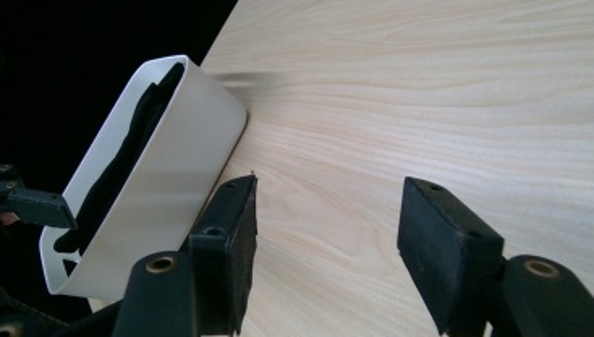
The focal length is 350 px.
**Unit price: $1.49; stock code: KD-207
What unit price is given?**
The unit price is $1.49.

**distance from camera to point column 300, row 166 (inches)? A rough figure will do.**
Somewhere near 13 inches.

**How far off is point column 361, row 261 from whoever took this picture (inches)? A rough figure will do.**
I'd estimate 9 inches.

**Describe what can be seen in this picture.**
A white bin with something dark inside sits on a pale wood-grain surface, on the left side of the view. Two black gripper jaws are open at the bottom, with bare surface between them. The area beyond the surface at the upper left is black.

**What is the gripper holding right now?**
Nothing, its jaws are empty.

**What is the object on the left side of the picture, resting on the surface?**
A white bin

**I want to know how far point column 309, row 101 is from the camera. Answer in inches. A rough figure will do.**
About 14 inches from the camera.

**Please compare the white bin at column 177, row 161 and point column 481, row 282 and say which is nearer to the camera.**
Pretty sure it's point column 481, row 282.

